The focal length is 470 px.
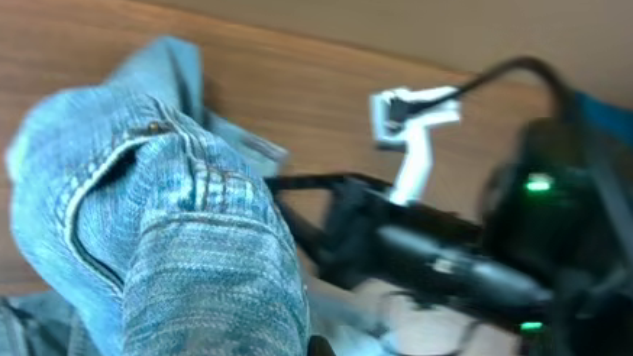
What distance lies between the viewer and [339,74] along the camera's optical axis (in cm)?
47.7

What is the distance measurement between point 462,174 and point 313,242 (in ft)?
0.91

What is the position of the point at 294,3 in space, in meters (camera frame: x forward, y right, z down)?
(0.423, -0.020, -0.155)

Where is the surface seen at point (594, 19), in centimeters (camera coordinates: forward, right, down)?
(46.9, 27.0, -15.4)

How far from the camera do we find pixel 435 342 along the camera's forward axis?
439mm

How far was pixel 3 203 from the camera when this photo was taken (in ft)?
1.04

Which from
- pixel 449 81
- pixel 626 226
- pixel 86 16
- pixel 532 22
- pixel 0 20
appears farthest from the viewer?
pixel 449 81

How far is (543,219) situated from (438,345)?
24.8 cm

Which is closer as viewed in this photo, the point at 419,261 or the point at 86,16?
the point at 419,261

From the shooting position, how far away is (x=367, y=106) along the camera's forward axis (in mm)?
481

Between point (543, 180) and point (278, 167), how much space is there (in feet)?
0.78

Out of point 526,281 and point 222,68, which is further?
point 222,68

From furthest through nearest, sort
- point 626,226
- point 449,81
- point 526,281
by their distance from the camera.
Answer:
1. point 449,81
2. point 526,281
3. point 626,226

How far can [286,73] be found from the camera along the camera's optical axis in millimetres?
449

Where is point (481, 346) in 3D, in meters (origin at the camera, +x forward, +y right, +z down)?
(0.461, 0.162, 0.166)

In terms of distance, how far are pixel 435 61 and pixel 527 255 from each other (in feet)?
1.09

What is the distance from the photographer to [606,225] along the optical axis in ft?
0.71

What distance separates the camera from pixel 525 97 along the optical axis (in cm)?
59.6

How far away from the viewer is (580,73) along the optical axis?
57.7 centimetres

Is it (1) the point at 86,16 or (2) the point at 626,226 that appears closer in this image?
(2) the point at 626,226

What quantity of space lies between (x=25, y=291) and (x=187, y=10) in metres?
0.27

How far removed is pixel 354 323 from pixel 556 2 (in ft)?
1.13

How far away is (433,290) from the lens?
0.28 metres
